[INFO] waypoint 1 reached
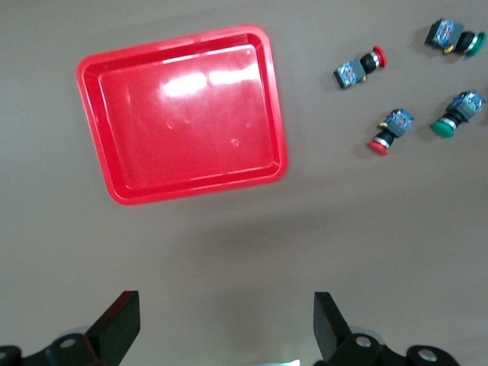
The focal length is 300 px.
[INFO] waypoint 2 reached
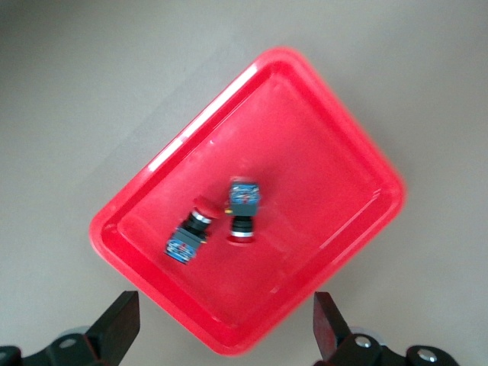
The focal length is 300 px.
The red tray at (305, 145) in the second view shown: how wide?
0.330m

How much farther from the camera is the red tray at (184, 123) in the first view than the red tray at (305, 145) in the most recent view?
0.154m

